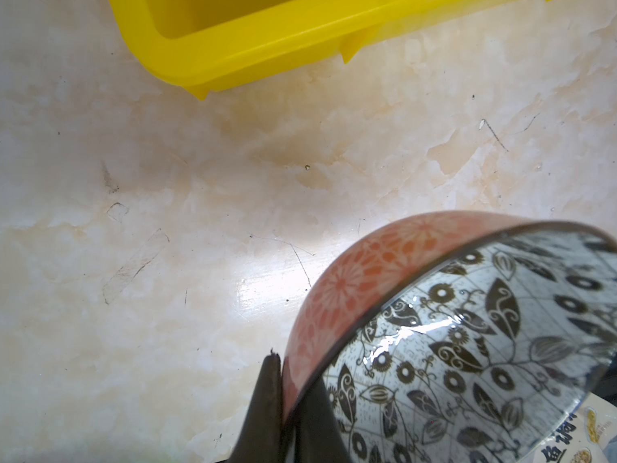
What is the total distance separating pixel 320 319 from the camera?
77mm

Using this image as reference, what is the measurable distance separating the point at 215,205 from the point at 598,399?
388 millimetres

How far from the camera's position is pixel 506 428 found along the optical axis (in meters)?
0.123

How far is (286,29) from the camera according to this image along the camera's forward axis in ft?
0.316

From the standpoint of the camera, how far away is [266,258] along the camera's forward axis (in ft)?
0.715

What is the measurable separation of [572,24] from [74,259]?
41.5cm

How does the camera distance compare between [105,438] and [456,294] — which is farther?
[105,438]

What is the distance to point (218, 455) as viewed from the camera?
10.34 inches

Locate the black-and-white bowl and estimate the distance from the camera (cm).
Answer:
(482, 343), 12.7 cm

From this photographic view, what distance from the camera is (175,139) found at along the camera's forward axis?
0.605 ft

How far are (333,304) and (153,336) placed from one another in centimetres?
20.1

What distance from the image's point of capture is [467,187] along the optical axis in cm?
23.7

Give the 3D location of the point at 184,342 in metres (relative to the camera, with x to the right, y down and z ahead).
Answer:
(-0.103, 0.085, 0.221)

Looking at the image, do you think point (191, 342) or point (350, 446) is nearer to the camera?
point (350, 446)

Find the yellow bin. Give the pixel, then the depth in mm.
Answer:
[271, 39], 96 mm

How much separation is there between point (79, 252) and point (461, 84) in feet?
1.022

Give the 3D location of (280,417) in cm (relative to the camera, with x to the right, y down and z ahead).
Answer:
(-0.8, 4.4, 7.2)

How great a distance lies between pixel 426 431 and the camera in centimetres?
12.9
